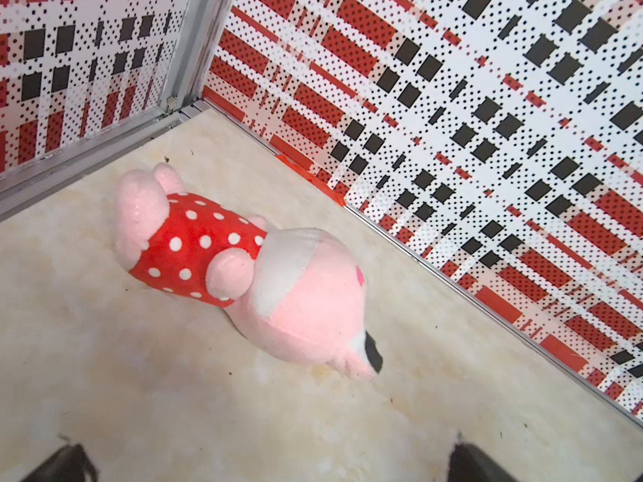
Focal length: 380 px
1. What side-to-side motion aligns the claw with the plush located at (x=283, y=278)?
Right 13 millimeters.
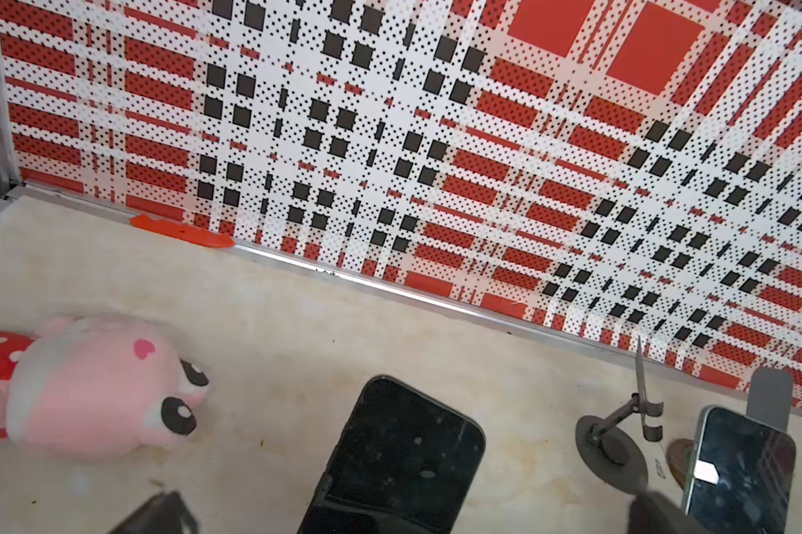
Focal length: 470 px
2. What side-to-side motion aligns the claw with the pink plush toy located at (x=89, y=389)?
Left 193 millimeters.
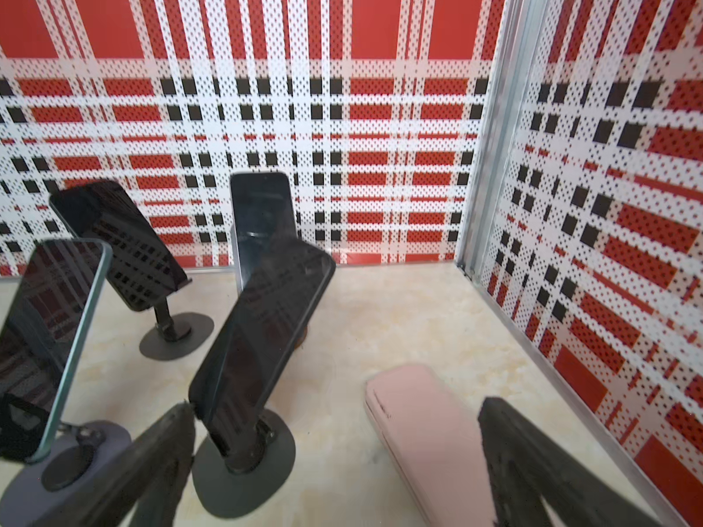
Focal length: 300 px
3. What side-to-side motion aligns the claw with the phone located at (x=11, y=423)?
Left 216 millimeters.
